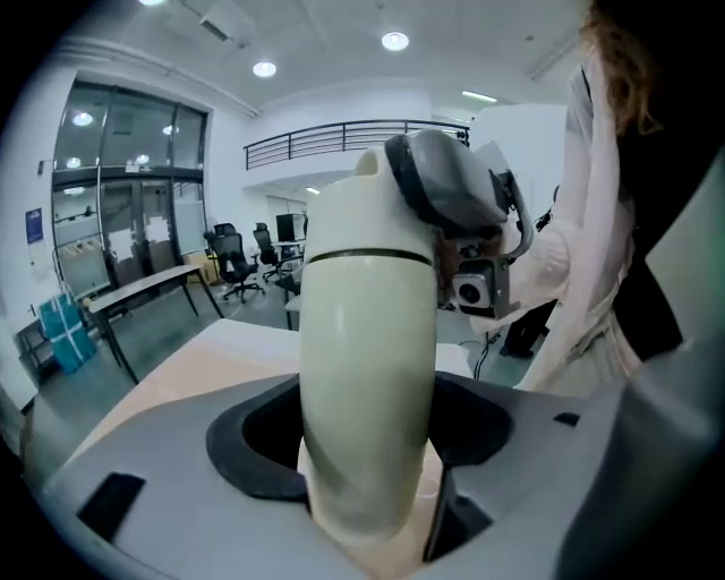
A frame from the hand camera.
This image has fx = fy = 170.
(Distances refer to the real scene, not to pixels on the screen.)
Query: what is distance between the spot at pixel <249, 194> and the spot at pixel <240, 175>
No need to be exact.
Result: 64 centimetres
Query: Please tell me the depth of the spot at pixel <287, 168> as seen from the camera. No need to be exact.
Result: 372 centimetres
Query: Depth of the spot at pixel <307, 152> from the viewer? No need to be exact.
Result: 360 centimetres
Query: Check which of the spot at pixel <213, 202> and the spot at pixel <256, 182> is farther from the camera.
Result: the spot at pixel <256, 182>
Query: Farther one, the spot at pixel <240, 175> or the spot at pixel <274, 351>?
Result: the spot at pixel <240, 175>
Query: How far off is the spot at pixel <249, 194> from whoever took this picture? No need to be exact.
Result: 426 centimetres
